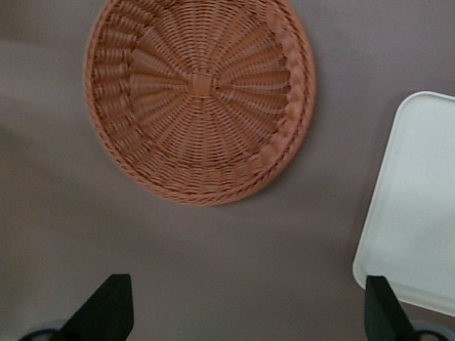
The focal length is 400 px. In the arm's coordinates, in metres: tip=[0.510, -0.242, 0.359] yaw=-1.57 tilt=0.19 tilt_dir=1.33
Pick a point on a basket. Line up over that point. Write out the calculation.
Basket: at (200, 68)
Where the gripper would land: (322, 160)
Error right in the picture ≈ -0.154 m
Error up in the picture ≈ 0.120 m
Picture right, in the arm's axes = (cos(yaw), sin(yaw)) = (cos(-1.57), sin(-1.57)) = (0.001, -1.000)
Picture up, in the arm's axes = (-sin(yaw), cos(yaw)) = (1.000, 0.001)
Move = error right * picture right + error up * picture up = -0.154 * (0.001, -1.000) + 0.120 * (1.000, 0.001) = (0.120, 0.154) m
New position = tip + move = (0.510, -0.242) + (0.120, 0.154) = (0.630, -0.088) m
Distance to move = sqrt(0.120^2 + 0.154^2) = 0.195 m
Already lined up (within 0.02 m)? 0.195 >= 0.02, so no
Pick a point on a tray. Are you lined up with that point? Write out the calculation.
Tray: at (453, 152)
Where the gripper would land: (322, 160)
Error right in the picture ≈ 0.158 m
Error up in the picture ≈ 0.014 m
Picture right, in the arm's axes = (cos(yaw), sin(yaw)) = (cos(-1.57), sin(-1.57)) = (0.001, -1.000)
Picture up, in the arm's axes = (-sin(yaw), cos(yaw)) = (1.000, 0.001)
Move = error right * picture right + error up * picture up = 0.158 * (0.001, -1.000) + 0.014 * (1.000, 0.001) = (0.014, -0.158) m
New position = tip + move = (0.510, -0.242) + (0.014, -0.158) = (0.524, -0.400) m
Distance to move = sqrt(0.014^2 + (-0.158)^2) = 0.159 m
Lined up (within 0.02 m)? 0.159 >= 0.02, so no
